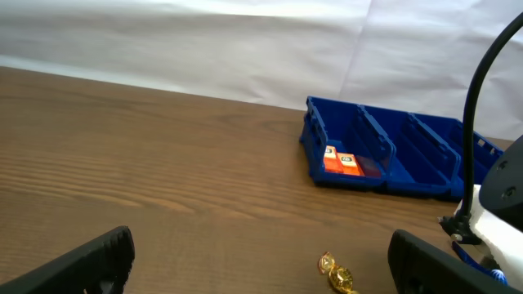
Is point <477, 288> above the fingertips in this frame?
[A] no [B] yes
A
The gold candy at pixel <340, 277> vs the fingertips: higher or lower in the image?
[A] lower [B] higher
A
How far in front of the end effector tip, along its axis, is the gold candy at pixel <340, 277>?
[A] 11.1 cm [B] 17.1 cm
A
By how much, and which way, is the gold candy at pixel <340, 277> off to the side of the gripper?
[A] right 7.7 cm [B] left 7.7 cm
A
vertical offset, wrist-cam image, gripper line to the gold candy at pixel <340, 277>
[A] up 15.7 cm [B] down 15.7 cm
B
